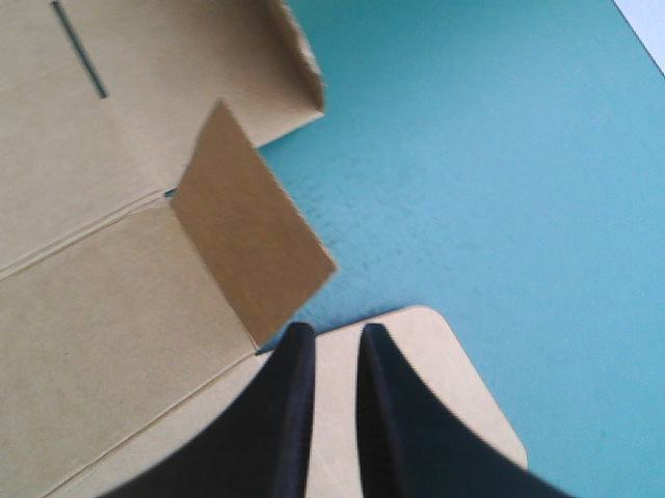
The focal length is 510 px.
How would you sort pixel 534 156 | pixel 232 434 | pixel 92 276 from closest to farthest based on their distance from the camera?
pixel 232 434, pixel 92 276, pixel 534 156

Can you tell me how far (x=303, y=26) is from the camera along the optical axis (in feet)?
1.02

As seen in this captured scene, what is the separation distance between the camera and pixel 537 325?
12.48 inches

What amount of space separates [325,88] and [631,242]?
0.743ft

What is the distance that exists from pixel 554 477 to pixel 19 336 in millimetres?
299

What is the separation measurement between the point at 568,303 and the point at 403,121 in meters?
0.15

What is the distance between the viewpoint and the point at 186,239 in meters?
0.27

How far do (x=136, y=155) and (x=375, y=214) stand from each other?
13.5 centimetres

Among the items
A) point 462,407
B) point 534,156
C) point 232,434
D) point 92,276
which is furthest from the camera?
point 534,156

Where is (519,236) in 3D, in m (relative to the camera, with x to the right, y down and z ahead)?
(0.118, 0.007, 0.324)

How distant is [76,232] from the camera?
25.8 centimetres

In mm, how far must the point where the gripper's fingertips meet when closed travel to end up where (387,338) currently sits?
18

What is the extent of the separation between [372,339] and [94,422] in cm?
19.9

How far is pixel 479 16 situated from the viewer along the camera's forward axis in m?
0.34

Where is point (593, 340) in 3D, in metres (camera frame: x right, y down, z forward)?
(0.165, 0.073, 0.325)

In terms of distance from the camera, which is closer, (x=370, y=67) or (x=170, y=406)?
(x=170, y=406)

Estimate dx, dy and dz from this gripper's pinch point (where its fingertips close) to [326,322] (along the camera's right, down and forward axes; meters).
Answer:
(-0.004, 0.022, 0.162)

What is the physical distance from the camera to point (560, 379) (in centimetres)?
31.4

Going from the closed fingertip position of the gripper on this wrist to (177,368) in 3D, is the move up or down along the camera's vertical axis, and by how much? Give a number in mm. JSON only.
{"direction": "down", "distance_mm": 41}

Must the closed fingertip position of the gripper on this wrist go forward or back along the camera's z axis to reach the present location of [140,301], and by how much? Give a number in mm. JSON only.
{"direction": "forward", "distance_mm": 139}

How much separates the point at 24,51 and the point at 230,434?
0.27m

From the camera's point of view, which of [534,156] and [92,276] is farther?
[534,156]

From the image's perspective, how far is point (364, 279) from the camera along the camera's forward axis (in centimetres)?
29.4

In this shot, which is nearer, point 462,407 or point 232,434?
point 232,434

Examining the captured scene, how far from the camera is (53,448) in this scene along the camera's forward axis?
242mm

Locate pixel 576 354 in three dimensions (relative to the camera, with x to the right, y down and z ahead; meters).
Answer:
(0.151, 0.080, 0.320)

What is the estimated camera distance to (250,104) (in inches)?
11.45
